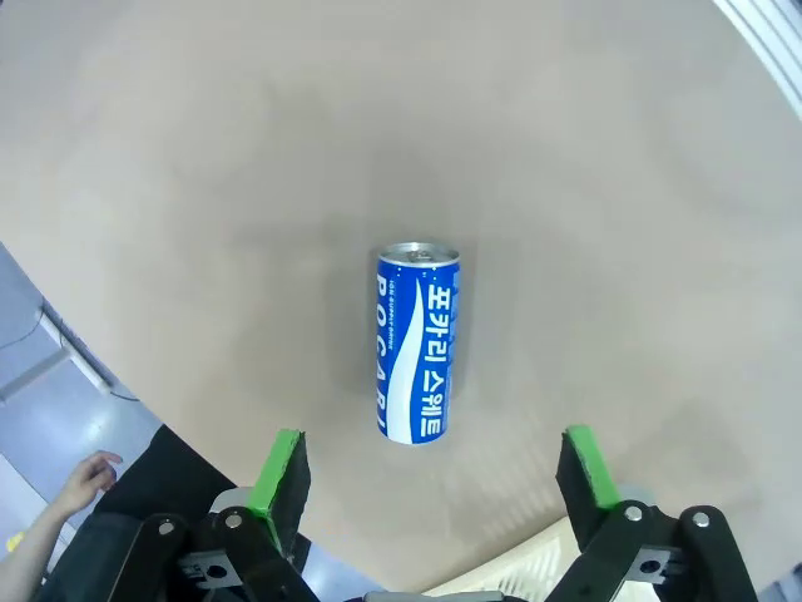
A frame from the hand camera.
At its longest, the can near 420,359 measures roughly 13.7 centimetres.
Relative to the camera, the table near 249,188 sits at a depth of 31.1 centimetres.
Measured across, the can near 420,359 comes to 5.1 centimetres.
